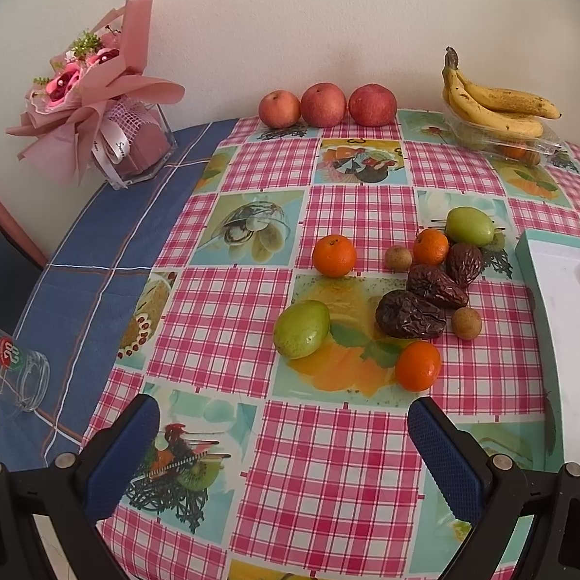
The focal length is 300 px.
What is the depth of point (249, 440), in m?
0.210
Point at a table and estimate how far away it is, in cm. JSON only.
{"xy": [325, 478], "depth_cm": 18.4}
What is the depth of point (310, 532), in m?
0.163
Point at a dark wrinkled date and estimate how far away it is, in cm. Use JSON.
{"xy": [410, 316], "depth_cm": 20.5}
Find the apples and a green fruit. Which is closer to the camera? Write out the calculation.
Apples: at (323, 104), depth ≈ 37.3 cm
Green fruit: at (301, 329), depth ≈ 21.5 cm
Comparison: 21.5 < 37.3
Closer to the camera: green fruit
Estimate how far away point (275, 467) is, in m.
0.195
